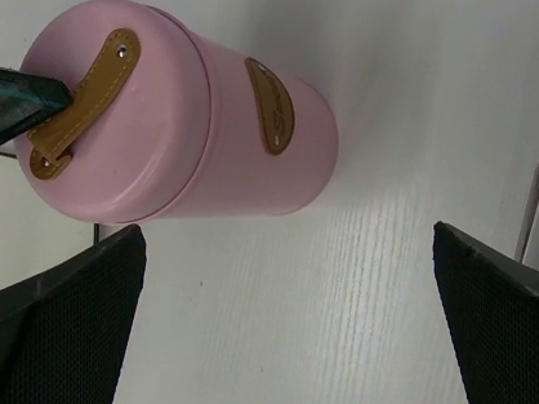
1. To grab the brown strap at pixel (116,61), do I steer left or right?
left
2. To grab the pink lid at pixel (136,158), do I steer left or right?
left
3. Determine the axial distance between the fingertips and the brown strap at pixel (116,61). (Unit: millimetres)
98 millimetres
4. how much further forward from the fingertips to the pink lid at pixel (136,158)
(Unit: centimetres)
6.4 centimetres
